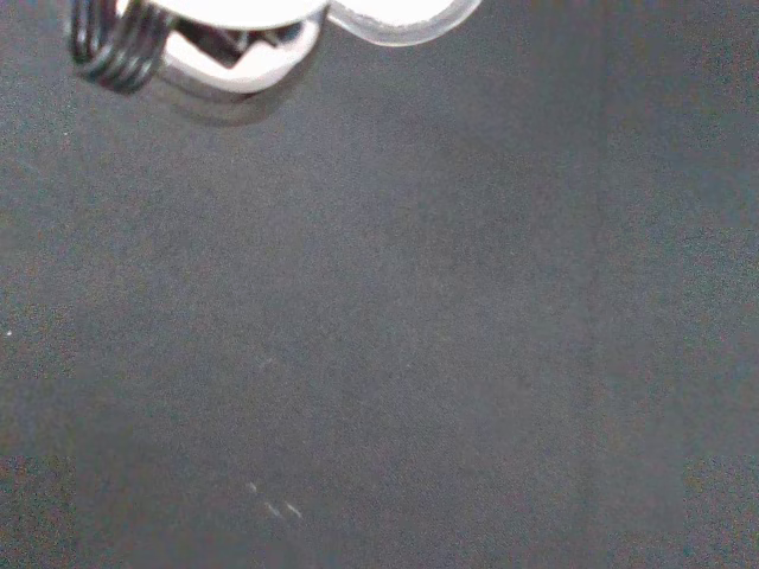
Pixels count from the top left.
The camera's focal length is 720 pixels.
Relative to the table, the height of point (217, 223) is zero centimetres.
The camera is twenty-three centimetres above the table.
